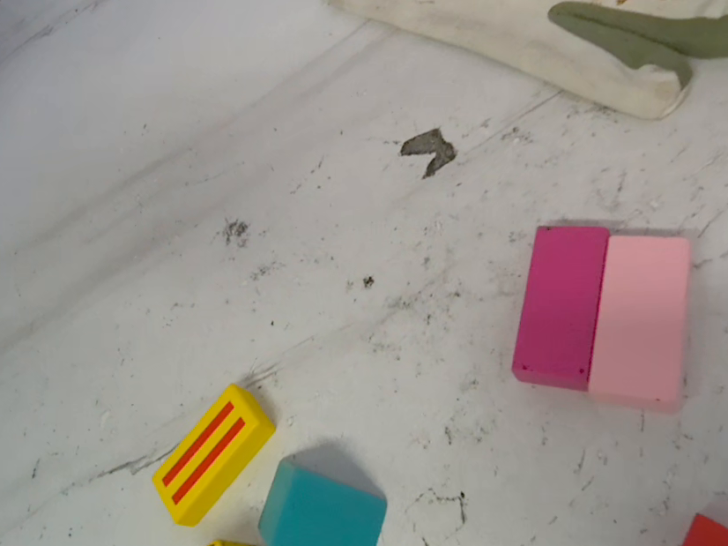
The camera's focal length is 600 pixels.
<question>Split the photo with one vertical cut so the teal block near x=323, y=519 and the pink block near x=647, y=270 land in different parts: is the pink block near x=647, y=270 in the right or left part?</question>
<answer>right</answer>
<question>If the aim is to nudge the pink block near x=647, y=270 so it ends up further from the teal block near x=323, y=519, should the gripper contact the pink block near x=647, y=270 on its right or left side from the camera's perspective?</question>
<answer>left</answer>
